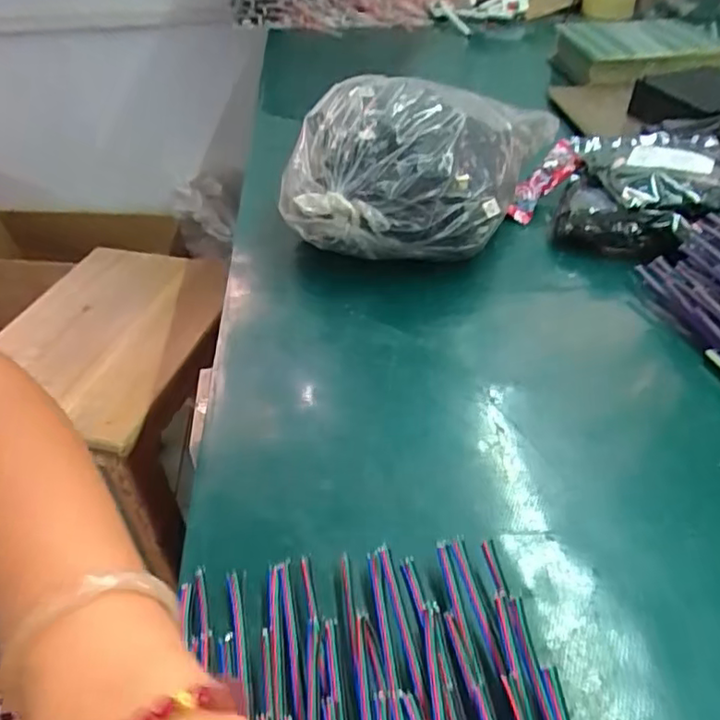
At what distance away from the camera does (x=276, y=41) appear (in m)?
1.112

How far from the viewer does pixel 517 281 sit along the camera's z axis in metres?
0.533

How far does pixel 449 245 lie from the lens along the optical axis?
0.489m

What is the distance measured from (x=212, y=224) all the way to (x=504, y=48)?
29.14 inches

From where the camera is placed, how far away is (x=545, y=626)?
0.287 meters

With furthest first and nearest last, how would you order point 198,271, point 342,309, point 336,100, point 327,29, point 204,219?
point 204,219
point 327,29
point 198,271
point 336,100
point 342,309

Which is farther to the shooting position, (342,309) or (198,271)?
(198,271)

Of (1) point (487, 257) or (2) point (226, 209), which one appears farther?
(2) point (226, 209)

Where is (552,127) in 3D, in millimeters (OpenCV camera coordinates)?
(186, -224, 604)

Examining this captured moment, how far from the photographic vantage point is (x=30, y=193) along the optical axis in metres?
1.476

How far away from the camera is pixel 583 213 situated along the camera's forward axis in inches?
21.23

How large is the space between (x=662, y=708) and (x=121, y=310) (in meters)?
0.772

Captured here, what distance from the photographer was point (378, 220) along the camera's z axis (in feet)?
1.557

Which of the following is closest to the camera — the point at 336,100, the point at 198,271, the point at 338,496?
the point at 338,496

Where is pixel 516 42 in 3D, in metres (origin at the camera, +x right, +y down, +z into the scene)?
(0.302, -0.613, 1.209)

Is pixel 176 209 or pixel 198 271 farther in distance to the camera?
pixel 176 209

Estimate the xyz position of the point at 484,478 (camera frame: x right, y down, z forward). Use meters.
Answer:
(0.070, 0.067, 0.351)

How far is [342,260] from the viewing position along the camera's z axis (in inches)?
20.02

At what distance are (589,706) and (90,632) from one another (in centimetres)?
20.0

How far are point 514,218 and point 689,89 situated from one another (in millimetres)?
350

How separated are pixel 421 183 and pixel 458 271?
9.0cm

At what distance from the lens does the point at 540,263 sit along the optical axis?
558 millimetres

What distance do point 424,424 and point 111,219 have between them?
139.8 centimetres
